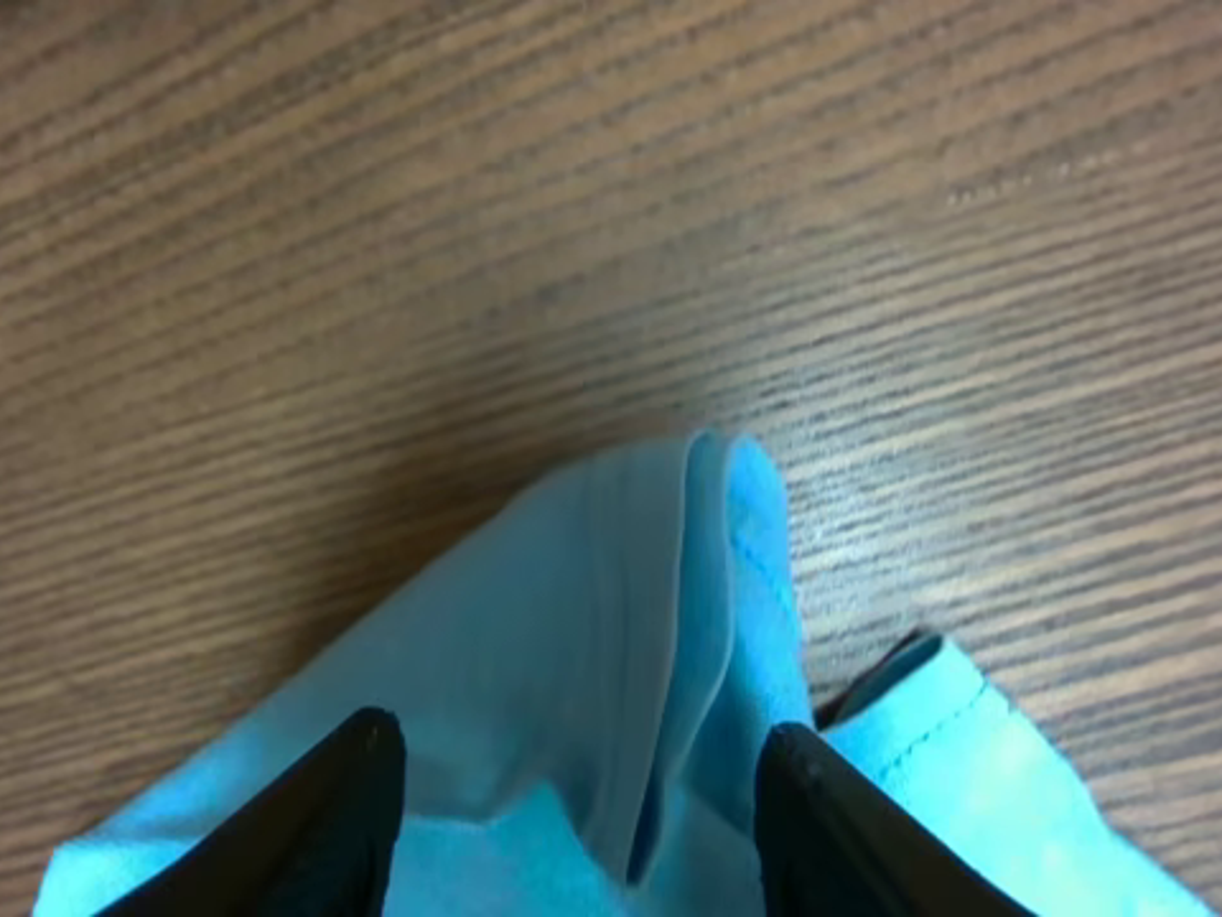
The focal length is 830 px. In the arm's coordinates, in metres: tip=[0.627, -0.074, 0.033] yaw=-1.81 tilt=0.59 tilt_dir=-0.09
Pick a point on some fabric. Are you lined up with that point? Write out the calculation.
Fabric: pixel (579, 653)
Spot straight below the gripper: (594, 719)
Gap right in the image ≈ -0.002 m
Gap up in the image ≈ 0.009 m
Image right, in the arm's axes = (cos(yaw), sin(yaw)) = (cos(-1.81), sin(-1.81)) = (-0.237, -0.972)
Image up, in the arm's axes = (-sin(yaw), cos(yaw)) = (0.972, -0.237)
Move = gap right × image right + gap up × image up = -0.002 × (-0.237, -0.972) + 0.009 × (0.972, -0.237) = (0.009, 0.000) m
Target = tip + move = (0.627, -0.074) + (0.009, 0.000) = (0.636, -0.074) m
Length of the move = √(0.009² + 0.000²) = 0.009 m
Lined up (within 0.02 m)? 0.009 < 0.02, so yes
